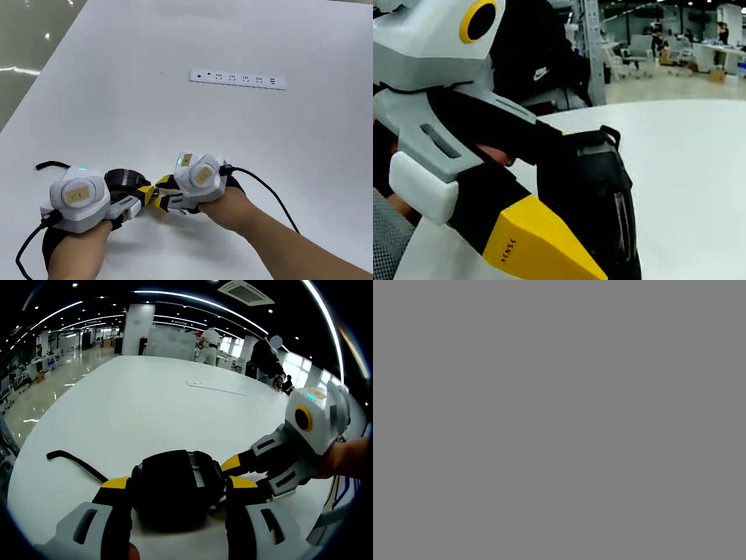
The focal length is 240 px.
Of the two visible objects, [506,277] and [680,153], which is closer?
[506,277]

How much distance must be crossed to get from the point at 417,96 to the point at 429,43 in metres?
0.028

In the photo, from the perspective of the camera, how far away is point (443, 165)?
7.6 cm

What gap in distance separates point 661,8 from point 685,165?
249.63 inches

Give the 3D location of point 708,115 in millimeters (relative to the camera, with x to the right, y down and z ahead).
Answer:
(264, -56, 376)

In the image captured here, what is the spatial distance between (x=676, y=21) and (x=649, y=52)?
1.707 m

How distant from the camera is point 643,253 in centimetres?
15.4

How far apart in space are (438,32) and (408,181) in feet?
0.201

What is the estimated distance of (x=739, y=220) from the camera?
155 mm

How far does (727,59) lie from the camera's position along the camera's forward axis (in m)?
3.534

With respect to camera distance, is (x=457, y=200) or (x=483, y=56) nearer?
(x=457, y=200)

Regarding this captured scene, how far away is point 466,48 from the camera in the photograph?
0.377ft

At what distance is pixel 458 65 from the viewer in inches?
4.70

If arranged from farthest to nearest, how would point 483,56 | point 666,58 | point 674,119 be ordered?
point 666,58 → point 674,119 → point 483,56

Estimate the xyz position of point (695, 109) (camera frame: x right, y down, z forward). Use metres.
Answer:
(0.255, -0.068, 0.406)

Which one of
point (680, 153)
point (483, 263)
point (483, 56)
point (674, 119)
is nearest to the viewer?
point (483, 56)

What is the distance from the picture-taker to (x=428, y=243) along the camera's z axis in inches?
8.32

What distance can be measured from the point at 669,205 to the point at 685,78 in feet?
13.822

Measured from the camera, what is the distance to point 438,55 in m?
0.097

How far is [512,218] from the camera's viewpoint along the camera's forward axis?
0.246 ft

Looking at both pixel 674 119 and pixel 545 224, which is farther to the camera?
pixel 674 119

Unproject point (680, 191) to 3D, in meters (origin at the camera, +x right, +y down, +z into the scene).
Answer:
(0.117, 0.048, 0.209)

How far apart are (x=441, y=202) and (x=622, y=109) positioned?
43.3cm
